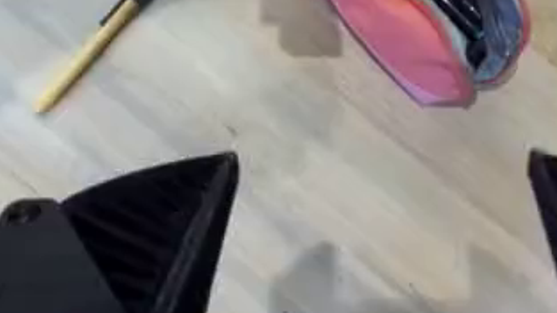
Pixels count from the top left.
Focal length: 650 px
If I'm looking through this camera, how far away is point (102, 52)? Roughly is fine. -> 54 centimeters.
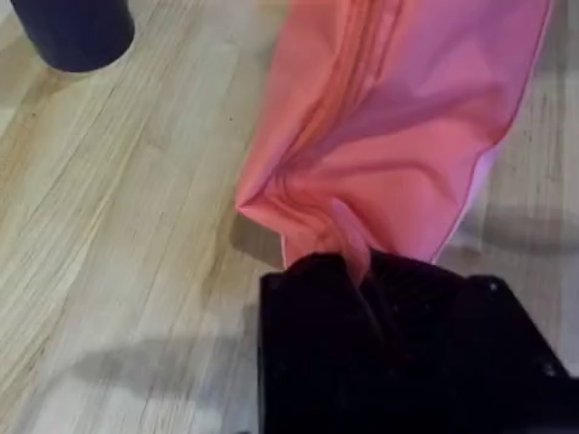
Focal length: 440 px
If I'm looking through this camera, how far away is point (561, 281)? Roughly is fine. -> 27 centimeters.
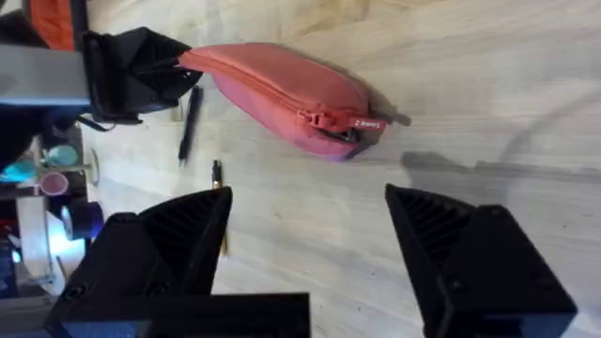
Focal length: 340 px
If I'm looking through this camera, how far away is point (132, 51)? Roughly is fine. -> 38 centimeters.
